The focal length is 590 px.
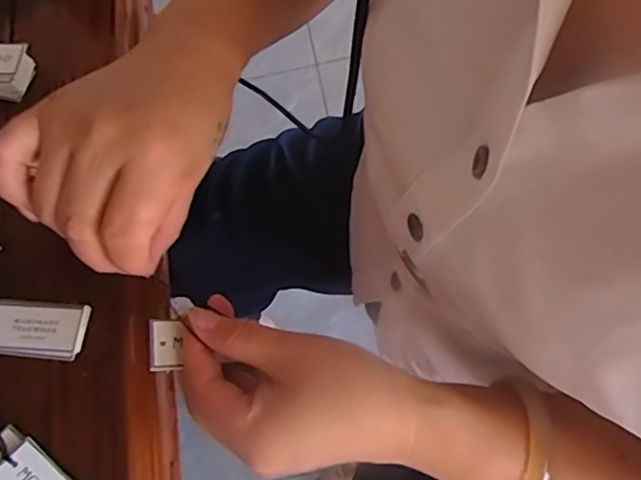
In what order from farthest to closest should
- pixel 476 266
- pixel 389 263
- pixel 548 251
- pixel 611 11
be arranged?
pixel 389 263, pixel 476 266, pixel 548 251, pixel 611 11

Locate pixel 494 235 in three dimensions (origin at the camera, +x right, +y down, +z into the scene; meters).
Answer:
(0.067, -0.002, 0.223)

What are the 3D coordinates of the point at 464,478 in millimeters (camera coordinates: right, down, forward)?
(66, 109, 267)

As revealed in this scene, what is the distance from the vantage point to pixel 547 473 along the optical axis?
10.46 inches

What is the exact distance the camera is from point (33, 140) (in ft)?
0.852

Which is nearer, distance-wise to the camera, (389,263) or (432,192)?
(432,192)

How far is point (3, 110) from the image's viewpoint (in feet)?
1.304

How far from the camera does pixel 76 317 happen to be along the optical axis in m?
0.325

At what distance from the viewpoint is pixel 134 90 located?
0.854ft

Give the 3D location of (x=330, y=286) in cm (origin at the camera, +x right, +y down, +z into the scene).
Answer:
(1.2, 5.3, 67.8)

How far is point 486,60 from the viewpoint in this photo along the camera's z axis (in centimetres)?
20.9

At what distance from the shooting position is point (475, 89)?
8.56 inches

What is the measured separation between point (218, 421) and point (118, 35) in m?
0.296

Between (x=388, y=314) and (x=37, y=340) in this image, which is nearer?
(x=37, y=340)

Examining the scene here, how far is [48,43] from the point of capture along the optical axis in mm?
409

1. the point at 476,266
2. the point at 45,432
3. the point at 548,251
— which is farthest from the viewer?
the point at 45,432

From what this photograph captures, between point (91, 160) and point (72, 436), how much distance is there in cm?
15.7

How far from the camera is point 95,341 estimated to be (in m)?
0.333

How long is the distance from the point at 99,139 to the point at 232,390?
124mm

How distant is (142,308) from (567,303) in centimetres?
22.7

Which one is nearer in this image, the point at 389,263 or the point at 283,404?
the point at 283,404

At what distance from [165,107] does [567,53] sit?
0.536 ft

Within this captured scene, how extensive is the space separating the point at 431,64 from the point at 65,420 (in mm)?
261
